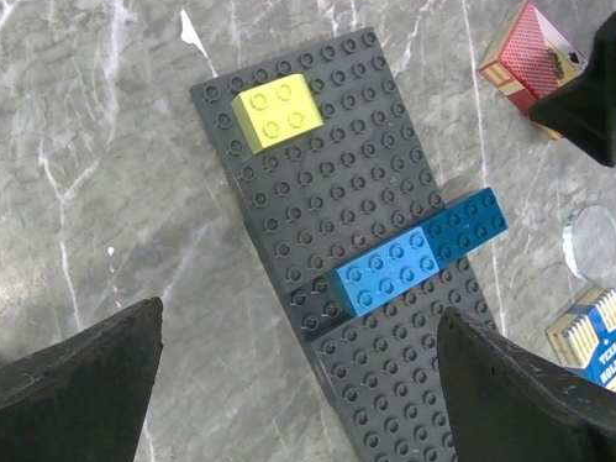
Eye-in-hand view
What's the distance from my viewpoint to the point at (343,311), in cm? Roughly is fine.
33 cm.
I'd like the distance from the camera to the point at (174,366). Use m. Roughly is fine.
0.30 m.
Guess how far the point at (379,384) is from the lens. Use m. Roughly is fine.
0.32 m.
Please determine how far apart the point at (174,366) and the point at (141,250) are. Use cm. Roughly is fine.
7 cm.
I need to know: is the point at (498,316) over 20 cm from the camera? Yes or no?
Yes.
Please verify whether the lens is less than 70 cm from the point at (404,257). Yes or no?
Yes.
